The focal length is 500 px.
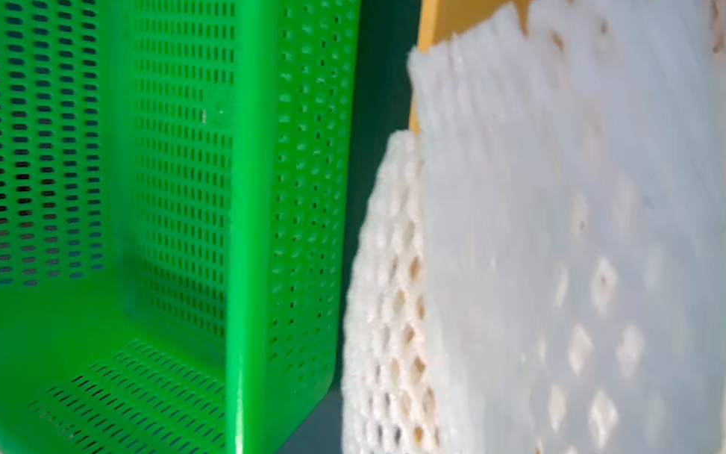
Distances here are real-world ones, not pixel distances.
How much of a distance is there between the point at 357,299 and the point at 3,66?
0.935ft

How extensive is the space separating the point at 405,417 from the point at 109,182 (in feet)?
1.015

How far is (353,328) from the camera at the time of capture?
0.160 metres

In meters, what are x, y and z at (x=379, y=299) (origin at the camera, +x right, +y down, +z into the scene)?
(0.006, 0.020, 0.151)

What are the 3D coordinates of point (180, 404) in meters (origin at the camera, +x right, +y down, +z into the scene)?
(-0.105, 0.099, 0.327)

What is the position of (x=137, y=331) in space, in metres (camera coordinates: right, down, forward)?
(-0.152, 0.068, 0.387)

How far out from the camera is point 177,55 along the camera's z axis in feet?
1.086

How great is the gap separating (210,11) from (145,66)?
0.242 feet

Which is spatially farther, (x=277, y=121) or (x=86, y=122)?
(x=86, y=122)

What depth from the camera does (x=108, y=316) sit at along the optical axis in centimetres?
38.8

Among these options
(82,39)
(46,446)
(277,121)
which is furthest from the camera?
(82,39)

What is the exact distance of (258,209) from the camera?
0.182m

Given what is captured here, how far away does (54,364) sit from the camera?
35.7cm

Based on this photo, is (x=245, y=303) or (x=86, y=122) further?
(x=86, y=122)

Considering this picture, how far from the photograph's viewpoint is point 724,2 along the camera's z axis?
13.7 centimetres

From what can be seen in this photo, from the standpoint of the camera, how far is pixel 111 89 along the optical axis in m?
0.370

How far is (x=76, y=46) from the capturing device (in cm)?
35.3

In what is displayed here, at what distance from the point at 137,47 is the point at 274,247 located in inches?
8.88

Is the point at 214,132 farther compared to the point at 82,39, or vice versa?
the point at 82,39

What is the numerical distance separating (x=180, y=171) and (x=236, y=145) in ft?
0.595

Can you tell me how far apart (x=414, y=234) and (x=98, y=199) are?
1.005ft

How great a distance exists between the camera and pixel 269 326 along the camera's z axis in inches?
8.16

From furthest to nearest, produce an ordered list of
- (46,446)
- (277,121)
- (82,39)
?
(82,39) → (46,446) → (277,121)
